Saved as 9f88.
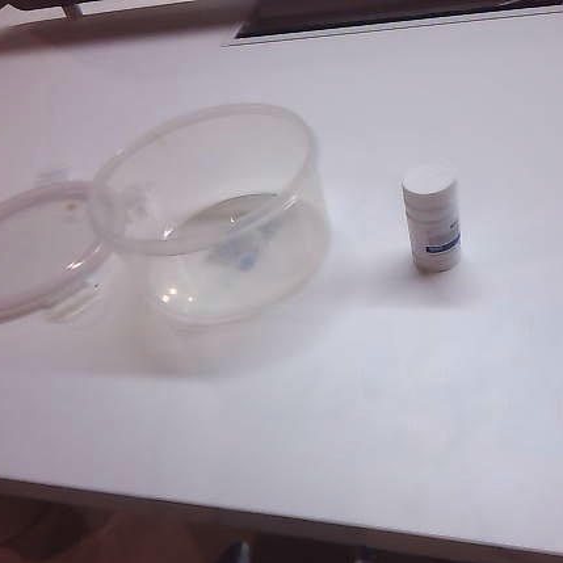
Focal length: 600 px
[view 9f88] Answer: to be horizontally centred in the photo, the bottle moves left.
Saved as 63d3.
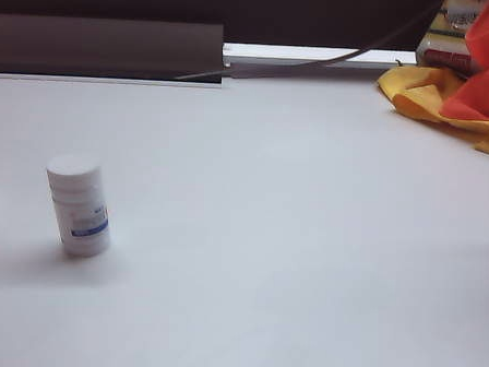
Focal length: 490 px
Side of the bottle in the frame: left.
